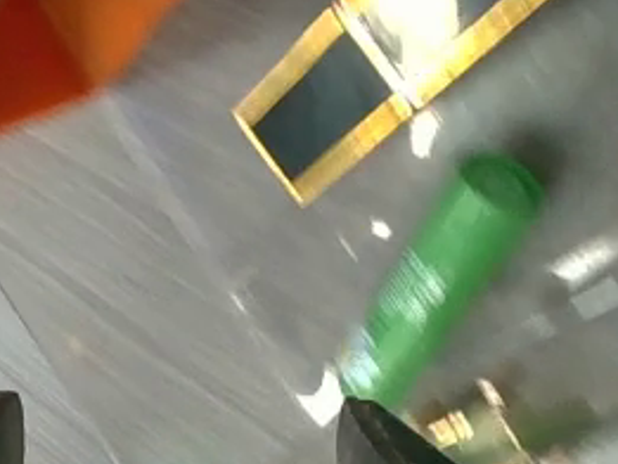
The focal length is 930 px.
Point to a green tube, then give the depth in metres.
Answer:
[439, 273], 0.194 metres

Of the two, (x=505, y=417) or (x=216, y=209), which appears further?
(x=216, y=209)

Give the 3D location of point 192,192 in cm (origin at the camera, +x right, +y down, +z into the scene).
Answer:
(-3.3, -1.1, 26.4)

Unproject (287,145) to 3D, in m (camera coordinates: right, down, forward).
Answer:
(-0.005, -0.018, 0.199)

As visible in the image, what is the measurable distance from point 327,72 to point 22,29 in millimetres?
108

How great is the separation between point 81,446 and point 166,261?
113mm

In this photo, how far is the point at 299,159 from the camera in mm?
200

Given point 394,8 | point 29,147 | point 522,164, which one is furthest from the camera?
point 29,147

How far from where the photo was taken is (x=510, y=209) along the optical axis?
18.5cm

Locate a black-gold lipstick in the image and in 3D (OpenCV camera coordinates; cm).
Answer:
[417,17], at (1.9, -3.9, 17.6)

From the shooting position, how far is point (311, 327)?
0.838ft

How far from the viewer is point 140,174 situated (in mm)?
274

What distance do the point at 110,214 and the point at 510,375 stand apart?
0.135 meters

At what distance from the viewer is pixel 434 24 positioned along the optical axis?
0.174 metres

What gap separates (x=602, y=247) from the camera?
0.199 m

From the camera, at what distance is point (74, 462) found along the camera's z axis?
0.361 m

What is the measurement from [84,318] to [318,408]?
3.93 inches

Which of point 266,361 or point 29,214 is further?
point 29,214

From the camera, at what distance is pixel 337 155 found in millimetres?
194

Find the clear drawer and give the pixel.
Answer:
[214, 372]
